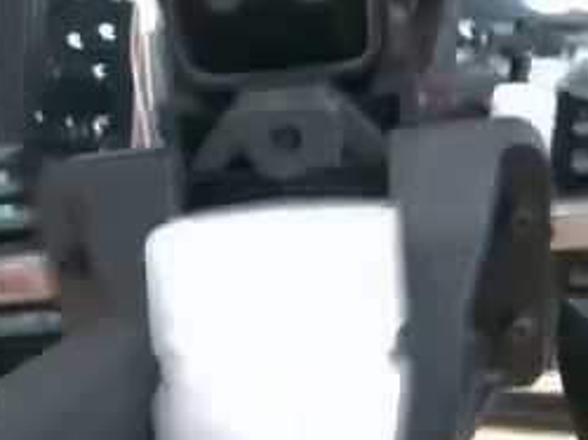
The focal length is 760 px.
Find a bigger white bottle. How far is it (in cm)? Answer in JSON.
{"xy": [278, 304], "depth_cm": 9.5}
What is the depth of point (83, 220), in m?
0.15
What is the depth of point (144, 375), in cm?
9.4
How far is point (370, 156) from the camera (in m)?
0.17
